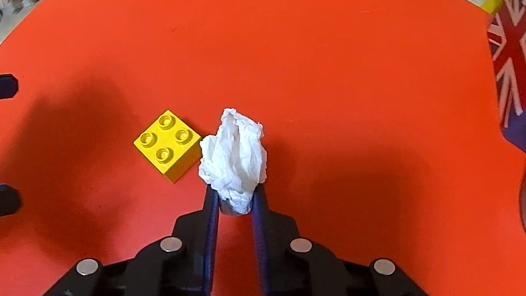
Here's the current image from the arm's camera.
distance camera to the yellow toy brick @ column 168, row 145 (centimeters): 15.8
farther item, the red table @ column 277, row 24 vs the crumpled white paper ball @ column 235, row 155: red table
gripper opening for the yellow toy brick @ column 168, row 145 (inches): 1.4
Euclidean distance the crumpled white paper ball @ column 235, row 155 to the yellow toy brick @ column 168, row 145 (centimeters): 6.5
